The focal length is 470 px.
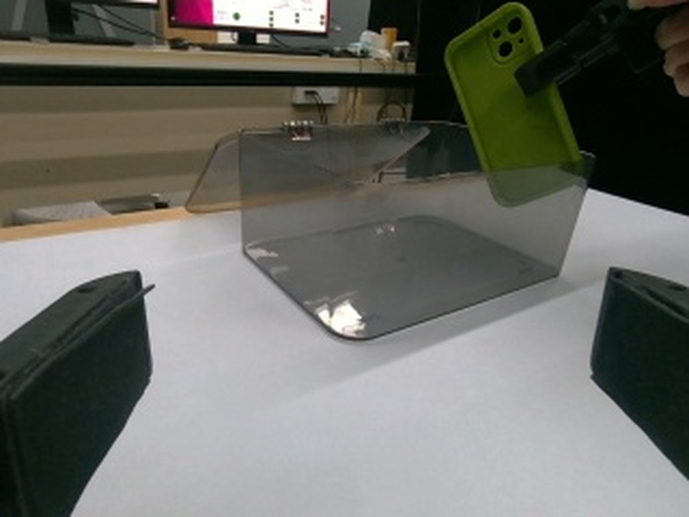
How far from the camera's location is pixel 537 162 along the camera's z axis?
390 millimetres

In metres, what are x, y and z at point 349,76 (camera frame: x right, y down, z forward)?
(0.013, -0.507, 1.295)

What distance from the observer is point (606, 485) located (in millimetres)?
199

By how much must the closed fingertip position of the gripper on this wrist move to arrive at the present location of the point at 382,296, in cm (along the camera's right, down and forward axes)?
(1.7, 1.5, 15.9)

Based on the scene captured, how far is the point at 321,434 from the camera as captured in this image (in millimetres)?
211

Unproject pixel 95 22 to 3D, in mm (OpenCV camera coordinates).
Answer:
(-953, -904, 1721)

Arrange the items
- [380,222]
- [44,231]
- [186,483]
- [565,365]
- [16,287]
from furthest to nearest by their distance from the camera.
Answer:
[44,231]
[16,287]
[565,365]
[380,222]
[186,483]

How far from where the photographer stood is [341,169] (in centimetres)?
42.5

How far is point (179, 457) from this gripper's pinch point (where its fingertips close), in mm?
132

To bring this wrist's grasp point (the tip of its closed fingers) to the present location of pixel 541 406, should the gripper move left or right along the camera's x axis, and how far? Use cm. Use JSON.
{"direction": "right", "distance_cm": 9.5}

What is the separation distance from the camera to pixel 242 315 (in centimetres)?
29.6

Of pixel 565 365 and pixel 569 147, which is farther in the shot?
pixel 569 147

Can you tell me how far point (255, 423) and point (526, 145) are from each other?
1.026 feet

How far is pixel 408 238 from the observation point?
26.5 cm

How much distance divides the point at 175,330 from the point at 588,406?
0.231 metres

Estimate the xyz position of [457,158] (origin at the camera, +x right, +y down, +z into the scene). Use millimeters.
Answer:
(110, -98, 460)

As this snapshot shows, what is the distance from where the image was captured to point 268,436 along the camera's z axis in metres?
0.206

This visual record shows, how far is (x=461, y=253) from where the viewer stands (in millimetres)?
298

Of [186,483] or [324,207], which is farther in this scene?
[324,207]

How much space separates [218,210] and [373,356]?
26.9cm

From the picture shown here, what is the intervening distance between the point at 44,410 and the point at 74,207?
1.461 meters

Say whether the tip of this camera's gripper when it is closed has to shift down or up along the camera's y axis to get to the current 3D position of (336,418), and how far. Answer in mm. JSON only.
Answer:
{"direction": "down", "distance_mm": 69}

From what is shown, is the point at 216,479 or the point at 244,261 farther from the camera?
the point at 244,261

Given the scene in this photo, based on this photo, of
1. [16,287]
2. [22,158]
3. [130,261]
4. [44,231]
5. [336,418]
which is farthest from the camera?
[22,158]

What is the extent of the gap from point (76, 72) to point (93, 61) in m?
0.290

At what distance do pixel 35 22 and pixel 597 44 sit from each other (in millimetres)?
1958

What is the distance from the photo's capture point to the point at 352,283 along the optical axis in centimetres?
26.5
